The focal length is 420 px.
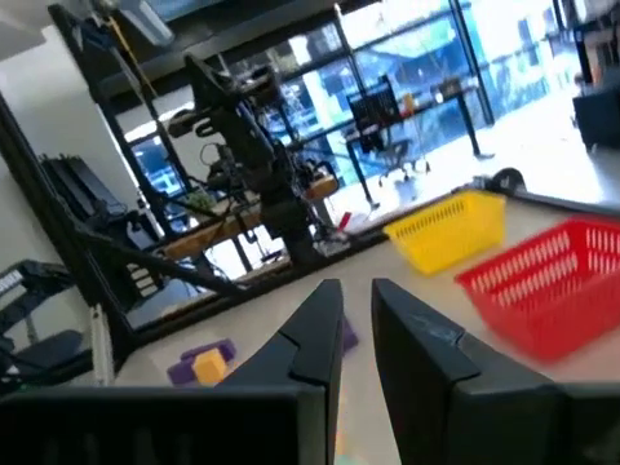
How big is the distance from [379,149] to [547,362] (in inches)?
170.78

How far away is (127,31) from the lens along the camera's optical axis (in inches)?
193.51

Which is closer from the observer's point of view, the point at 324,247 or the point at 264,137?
the point at 264,137

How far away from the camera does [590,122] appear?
10.552 feet

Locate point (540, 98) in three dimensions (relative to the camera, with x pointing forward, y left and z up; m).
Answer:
(4.323, -2.447, 1.417)

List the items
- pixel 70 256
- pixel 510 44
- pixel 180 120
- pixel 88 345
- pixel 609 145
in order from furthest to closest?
pixel 510 44
pixel 609 145
pixel 88 345
pixel 70 256
pixel 180 120

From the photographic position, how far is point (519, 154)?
4102 millimetres

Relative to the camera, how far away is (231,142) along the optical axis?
643 millimetres

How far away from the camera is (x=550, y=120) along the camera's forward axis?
421.0 cm

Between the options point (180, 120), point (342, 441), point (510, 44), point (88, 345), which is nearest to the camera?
point (342, 441)

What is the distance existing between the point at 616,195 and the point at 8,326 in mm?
2960

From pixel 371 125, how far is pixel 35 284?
393.0cm

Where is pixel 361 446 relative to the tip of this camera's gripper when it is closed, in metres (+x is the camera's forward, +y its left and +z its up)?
(0.224, -0.027, -0.153)

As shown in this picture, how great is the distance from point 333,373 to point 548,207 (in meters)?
0.645

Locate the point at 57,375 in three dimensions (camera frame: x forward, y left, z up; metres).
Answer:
(0.761, 0.451, -0.256)

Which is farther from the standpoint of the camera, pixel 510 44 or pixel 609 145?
pixel 510 44

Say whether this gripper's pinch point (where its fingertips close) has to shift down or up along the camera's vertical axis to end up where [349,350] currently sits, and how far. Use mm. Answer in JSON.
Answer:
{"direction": "down", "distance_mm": 115}

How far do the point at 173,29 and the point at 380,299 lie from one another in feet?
18.477

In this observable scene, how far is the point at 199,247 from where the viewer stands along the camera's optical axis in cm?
181.5

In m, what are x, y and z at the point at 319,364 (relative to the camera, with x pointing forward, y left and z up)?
(0.064, -0.002, -0.020)

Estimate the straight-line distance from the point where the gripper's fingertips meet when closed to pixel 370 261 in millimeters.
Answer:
597

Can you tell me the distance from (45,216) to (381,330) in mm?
754

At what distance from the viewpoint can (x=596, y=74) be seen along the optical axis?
342.6cm

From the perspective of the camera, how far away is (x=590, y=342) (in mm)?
331

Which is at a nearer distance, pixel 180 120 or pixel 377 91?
pixel 180 120

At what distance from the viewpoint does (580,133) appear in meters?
3.338

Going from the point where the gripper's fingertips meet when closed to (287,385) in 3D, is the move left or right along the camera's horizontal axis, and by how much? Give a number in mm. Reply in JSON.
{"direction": "left", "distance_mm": 18}
